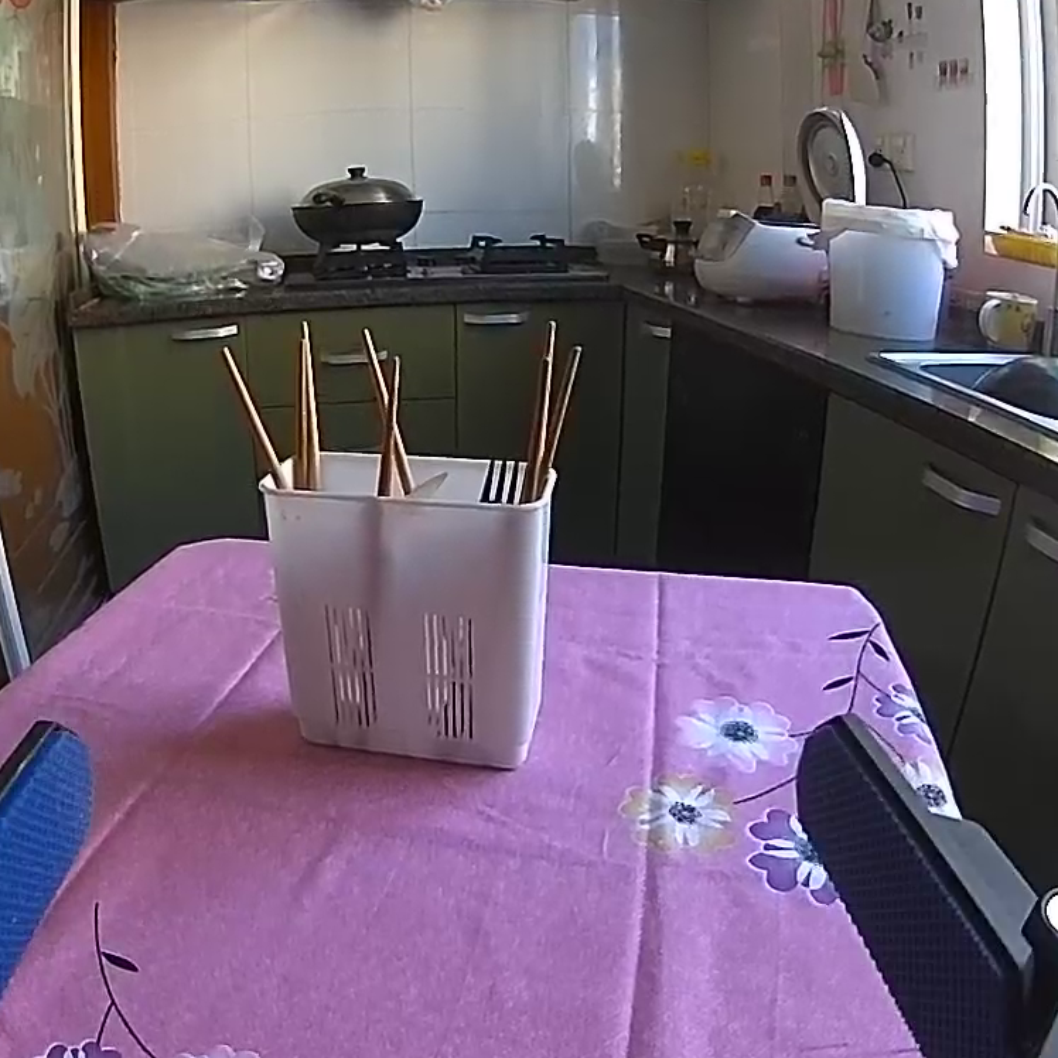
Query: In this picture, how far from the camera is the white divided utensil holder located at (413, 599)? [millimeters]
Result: Its depth is about 429 mm.
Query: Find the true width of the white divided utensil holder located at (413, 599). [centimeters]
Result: I'd say 13.8 cm.
